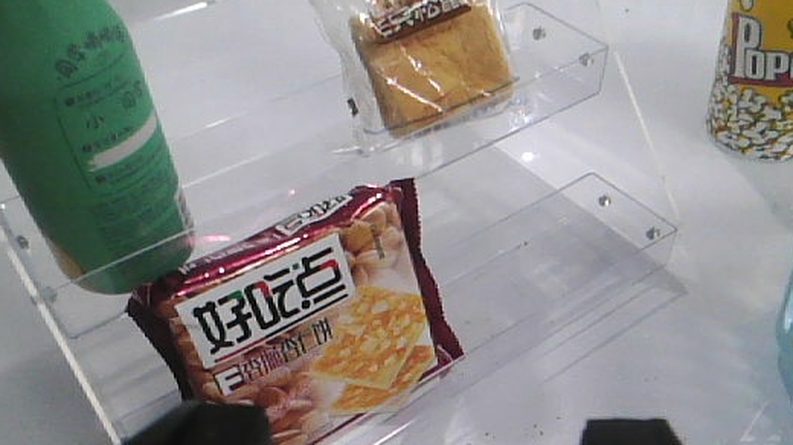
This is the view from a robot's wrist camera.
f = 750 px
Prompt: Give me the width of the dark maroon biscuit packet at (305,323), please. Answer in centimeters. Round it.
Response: Something like 14 cm.

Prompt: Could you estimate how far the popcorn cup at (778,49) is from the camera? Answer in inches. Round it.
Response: Its depth is about 20 in.

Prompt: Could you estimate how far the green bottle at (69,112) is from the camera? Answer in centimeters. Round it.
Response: Roughly 29 cm from the viewpoint.

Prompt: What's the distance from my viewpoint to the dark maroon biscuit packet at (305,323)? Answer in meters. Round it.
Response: It's 0.36 m away.

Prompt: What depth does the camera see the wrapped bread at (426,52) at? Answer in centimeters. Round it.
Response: That's 41 cm.

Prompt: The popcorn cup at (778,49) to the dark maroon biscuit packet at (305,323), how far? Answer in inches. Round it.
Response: I'd say 15 in.

